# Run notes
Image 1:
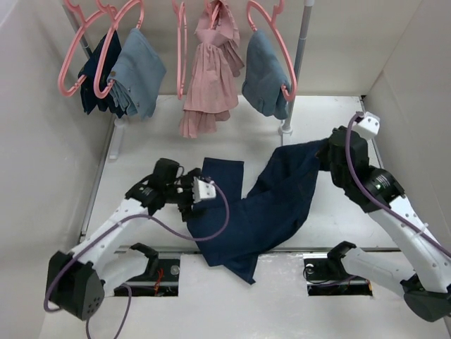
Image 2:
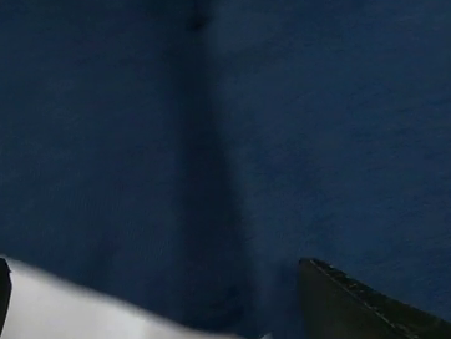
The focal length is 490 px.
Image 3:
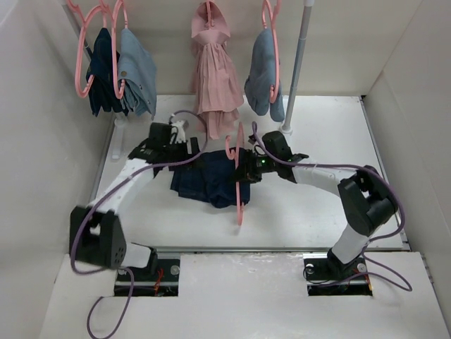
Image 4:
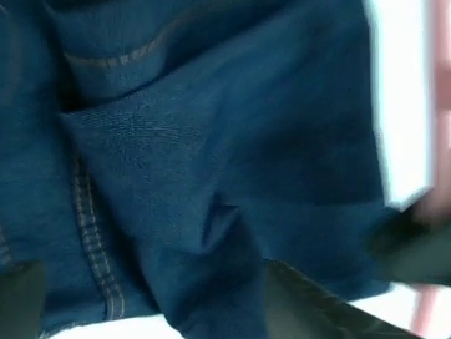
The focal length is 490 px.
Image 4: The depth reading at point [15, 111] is 211mm.
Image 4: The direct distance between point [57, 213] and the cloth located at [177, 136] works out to 68mm.
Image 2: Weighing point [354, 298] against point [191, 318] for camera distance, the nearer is point [354, 298].
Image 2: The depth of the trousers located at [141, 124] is 231mm.
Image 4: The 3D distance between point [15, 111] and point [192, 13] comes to 93mm.
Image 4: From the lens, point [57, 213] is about 226mm away.
